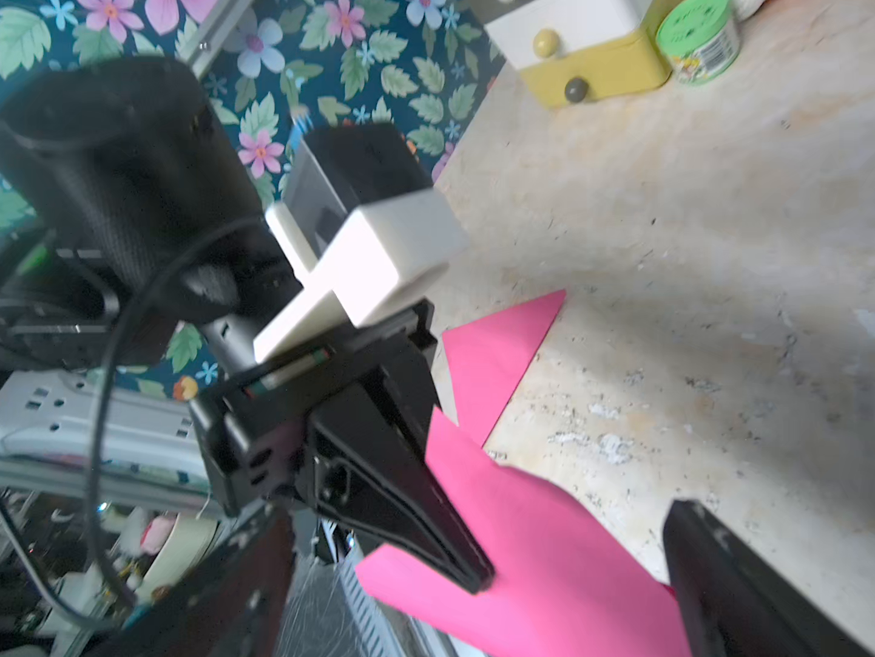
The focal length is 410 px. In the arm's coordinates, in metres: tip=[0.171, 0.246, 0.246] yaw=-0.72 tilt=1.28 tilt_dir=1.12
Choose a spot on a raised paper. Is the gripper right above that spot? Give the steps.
Raised paper: pixel (550, 540)
Going straight down, the gripper lands at: (579, 555)
Error right in the image ≈ -0.008 m
Error up in the image ≈ 0.004 m
Image right, in the arm's axes = (cos(yaw), sin(yaw)) = (cos(-0.72), sin(-0.72)) = (0.752, -0.659)
Image up, in the arm's axes = (-sin(yaw), cos(yaw)) = (0.659, 0.752)
Move = error right * image right + error up * image up = -0.008 * (0.752, -0.659) + 0.004 * (0.659, 0.752) = (-0.003, 0.008) m
Goal = tip + move = (0.171, 0.246) + (-0.003, 0.008) = (0.168, 0.254) m
Distance to move = sqrt((-0.003)^2 + 0.008^2) = 0.009 m
Lined up (within 0.02 m)? 0.009 < 0.02, so yes
